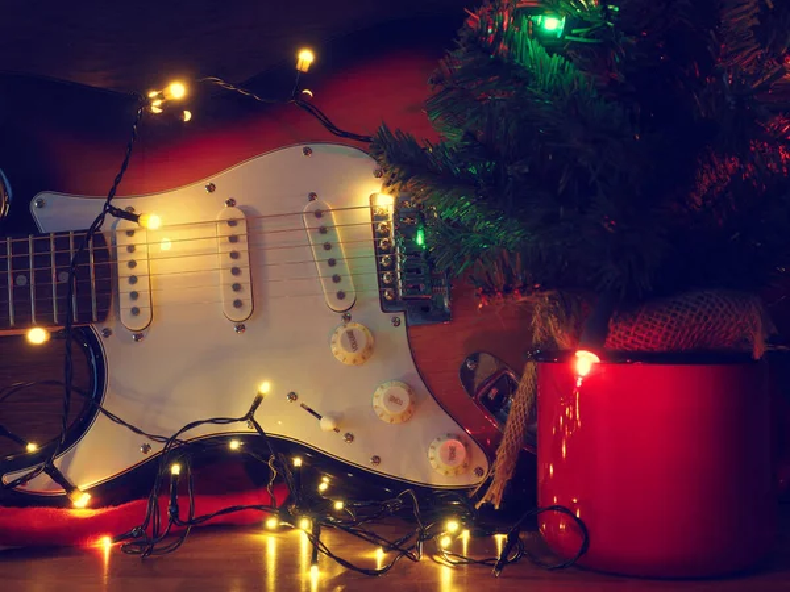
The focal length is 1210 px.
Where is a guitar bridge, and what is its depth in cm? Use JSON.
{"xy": [407, 262], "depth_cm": 68.5}
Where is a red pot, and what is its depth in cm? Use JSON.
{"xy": [658, 465], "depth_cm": 57.2}
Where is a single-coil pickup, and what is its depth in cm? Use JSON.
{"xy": [235, 265], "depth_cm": 71.3}
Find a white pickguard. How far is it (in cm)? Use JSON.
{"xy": [273, 333], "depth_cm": 70.8}
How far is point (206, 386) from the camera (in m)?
0.712
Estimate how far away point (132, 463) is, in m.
0.710
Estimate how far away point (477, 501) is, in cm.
67.9
